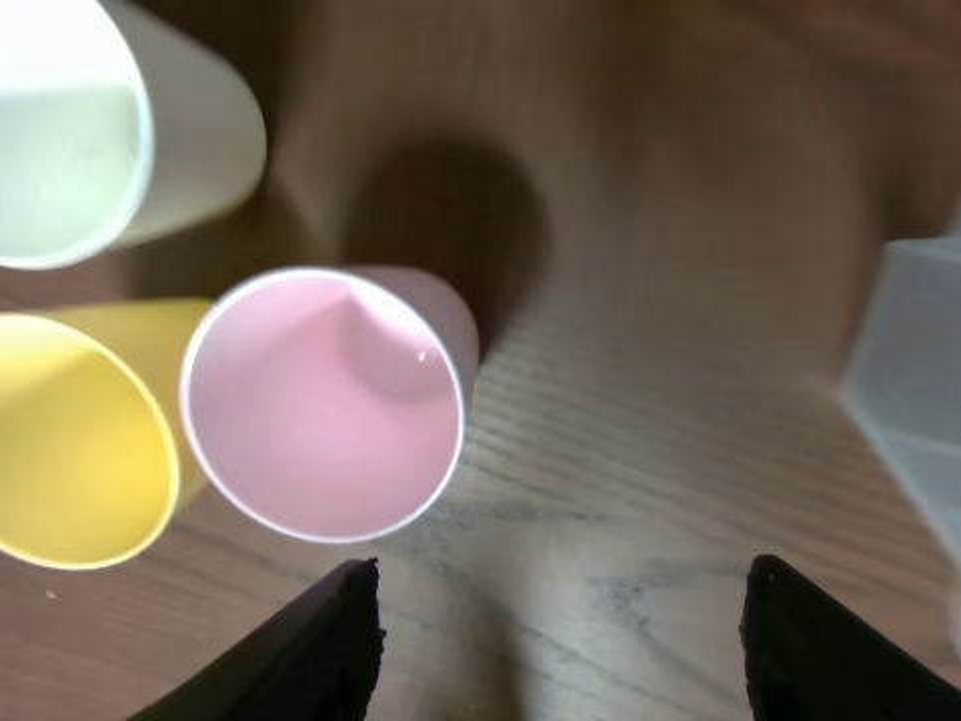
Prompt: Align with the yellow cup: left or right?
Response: Left, I think.

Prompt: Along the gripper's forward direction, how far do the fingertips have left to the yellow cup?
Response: About 0.107 meters, forward only.

